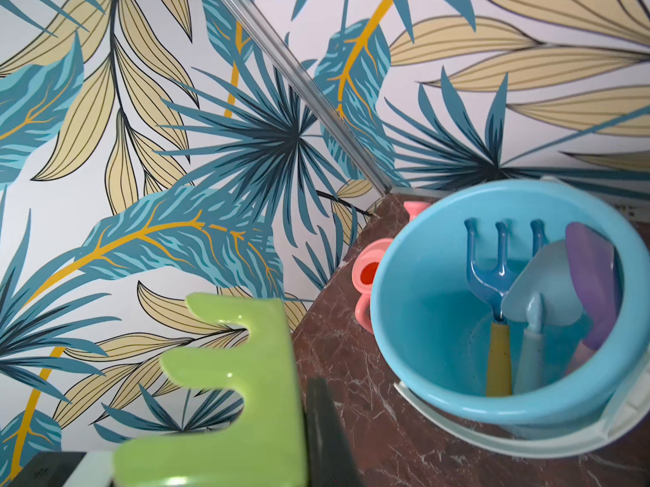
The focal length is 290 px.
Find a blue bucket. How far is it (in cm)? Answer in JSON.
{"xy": [431, 319], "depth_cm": 37.3}
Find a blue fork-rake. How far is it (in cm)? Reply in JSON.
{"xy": [491, 283], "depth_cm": 32.8}
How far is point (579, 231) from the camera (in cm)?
25.0
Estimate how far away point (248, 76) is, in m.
0.610
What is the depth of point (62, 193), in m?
0.504
